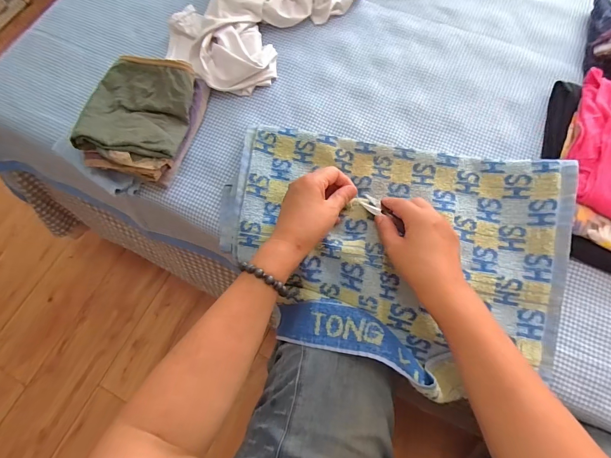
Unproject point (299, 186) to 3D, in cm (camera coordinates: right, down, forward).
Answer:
(-0.7, -4.8, 37.0)

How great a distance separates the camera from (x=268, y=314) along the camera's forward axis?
0.343 m

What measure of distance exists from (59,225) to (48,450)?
0.570 metres

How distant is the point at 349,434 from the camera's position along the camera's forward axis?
352 mm

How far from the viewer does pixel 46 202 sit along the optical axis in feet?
2.242

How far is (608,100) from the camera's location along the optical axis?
0.417 metres

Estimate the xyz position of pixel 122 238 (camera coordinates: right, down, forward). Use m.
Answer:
(-0.368, 0.019, 0.664)

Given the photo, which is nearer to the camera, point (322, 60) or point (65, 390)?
point (322, 60)

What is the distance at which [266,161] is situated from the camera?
445 millimetres

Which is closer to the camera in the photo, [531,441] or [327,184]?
[531,441]

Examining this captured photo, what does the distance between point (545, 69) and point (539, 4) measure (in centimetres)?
13.2

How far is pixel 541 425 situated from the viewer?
0.842ft

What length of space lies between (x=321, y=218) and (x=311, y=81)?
260 mm

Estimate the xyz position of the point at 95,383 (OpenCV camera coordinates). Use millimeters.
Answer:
(-536, 395, 842)

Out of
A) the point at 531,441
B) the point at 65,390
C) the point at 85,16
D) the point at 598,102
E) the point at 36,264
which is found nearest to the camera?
the point at 531,441

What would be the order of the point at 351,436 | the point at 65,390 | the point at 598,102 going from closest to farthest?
1. the point at 351,436
2. the point at 598,102
3. the point at 65,390

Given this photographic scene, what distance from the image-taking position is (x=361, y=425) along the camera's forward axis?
35.7 centimetres

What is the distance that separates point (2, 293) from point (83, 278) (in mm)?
196

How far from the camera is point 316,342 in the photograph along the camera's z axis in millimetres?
383

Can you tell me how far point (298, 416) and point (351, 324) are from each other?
115mm

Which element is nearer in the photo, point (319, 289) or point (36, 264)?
point (319, 289)

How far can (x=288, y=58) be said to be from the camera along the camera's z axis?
0.515 meters

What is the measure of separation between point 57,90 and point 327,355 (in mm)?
553
